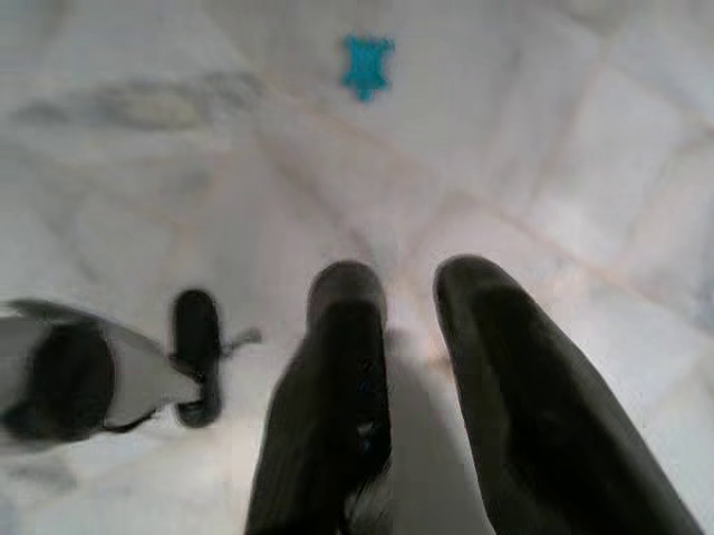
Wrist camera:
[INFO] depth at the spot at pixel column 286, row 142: 64 cm
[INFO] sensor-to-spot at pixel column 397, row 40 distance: 63 cm
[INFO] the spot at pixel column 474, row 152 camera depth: 64 cm
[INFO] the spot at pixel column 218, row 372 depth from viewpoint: 64 cm
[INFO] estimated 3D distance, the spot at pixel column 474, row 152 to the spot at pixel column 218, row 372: 48 cm
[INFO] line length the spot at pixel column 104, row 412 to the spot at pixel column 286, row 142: 43 cm
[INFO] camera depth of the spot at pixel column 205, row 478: 65 cm
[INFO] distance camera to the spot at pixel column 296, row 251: 64 cm
